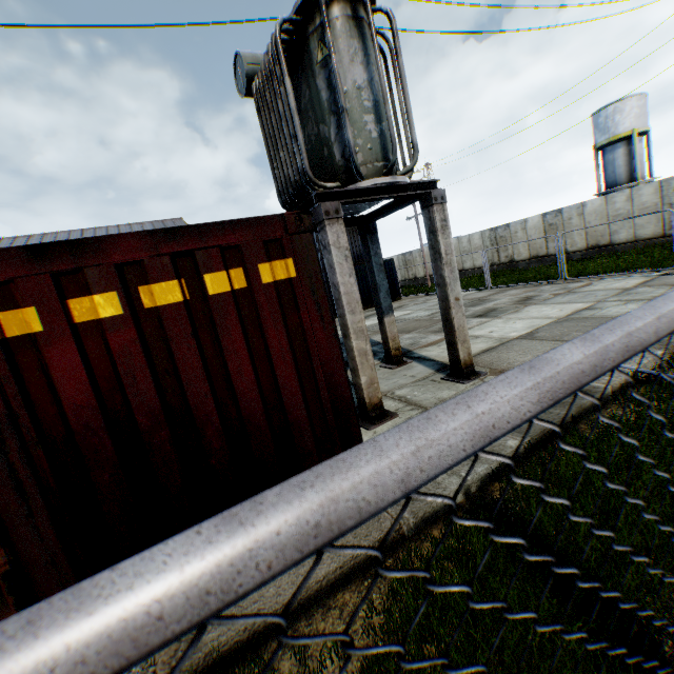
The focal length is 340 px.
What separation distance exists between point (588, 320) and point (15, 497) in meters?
10.4

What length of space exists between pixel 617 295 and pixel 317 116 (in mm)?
10271

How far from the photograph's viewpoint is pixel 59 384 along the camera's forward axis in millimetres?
2248

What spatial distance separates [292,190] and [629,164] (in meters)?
41.1

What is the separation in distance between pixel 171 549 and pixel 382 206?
7.57m

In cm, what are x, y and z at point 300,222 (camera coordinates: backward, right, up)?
(-299, -32, 101)

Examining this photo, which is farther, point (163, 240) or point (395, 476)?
point (163, 240)

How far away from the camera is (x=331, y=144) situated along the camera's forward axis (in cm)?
552

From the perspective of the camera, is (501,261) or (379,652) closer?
(379,652)

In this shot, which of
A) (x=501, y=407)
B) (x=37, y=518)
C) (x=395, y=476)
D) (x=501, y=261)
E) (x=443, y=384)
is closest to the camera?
(x=395, y=476)

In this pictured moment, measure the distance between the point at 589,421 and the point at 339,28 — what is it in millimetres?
6617

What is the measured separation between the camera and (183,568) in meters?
0.24

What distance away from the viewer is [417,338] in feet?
35.2

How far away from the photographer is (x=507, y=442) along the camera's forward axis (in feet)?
13.4

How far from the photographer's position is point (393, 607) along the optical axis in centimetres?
249

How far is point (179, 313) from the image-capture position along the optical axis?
2.56 meters

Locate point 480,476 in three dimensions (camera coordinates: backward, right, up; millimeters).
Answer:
(-3688, 1573, -1527)

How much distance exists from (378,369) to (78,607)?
8281mm

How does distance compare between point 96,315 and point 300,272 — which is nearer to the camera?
point 96,315

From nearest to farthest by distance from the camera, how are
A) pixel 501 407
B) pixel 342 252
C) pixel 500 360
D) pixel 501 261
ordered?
1. pixel 501 407
2. pixel 342 252
3. pixel 500 360
4. pixel 501 261

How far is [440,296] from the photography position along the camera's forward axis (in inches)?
247

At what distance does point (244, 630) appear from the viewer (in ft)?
8.37

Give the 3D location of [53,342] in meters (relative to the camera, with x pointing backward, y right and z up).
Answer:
(-2.22, -1.87, -0.04)
